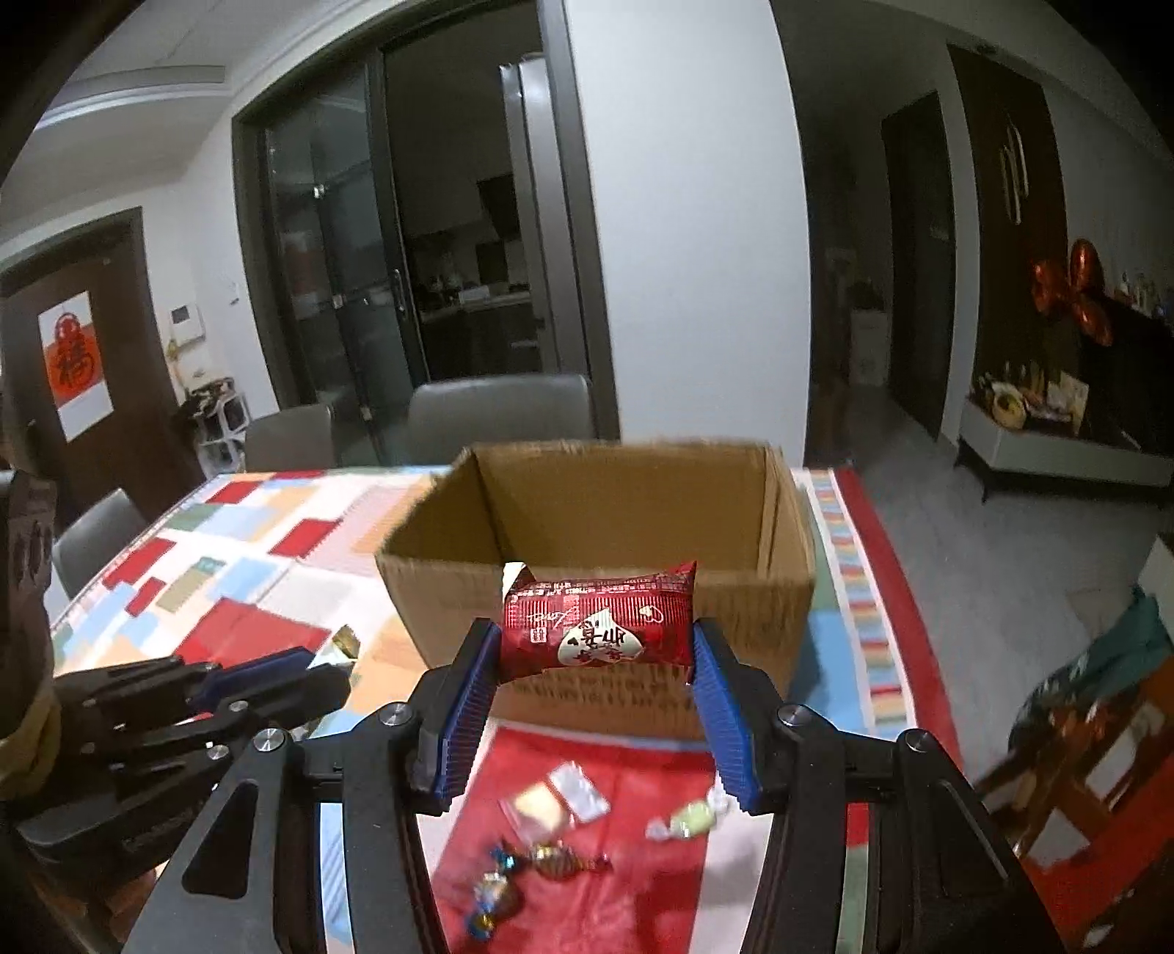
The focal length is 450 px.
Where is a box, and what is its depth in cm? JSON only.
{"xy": [564, 508], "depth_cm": 35.7}
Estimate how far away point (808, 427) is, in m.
1.285
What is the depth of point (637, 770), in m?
0.257
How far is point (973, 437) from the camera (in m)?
1.608
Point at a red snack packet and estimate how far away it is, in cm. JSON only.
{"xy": [556, 624], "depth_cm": 10.9}
